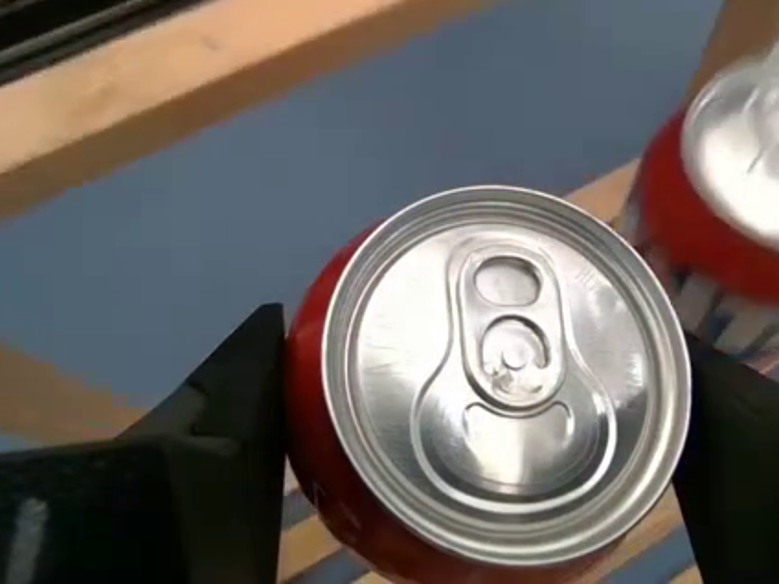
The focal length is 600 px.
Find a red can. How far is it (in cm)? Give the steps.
Pixel: (485, 316)
Edges: (287, 385), (688, 385)
Apparent size = 688 − 287 = 401 px
Real size ≈ 5.8 cm
Depth = focal length × real size ÷ apparent size = 600 × 5.8 ÷ 401 = 8.7 cm
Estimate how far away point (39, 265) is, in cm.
28.2
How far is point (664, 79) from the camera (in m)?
0.317
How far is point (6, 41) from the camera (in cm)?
34.0
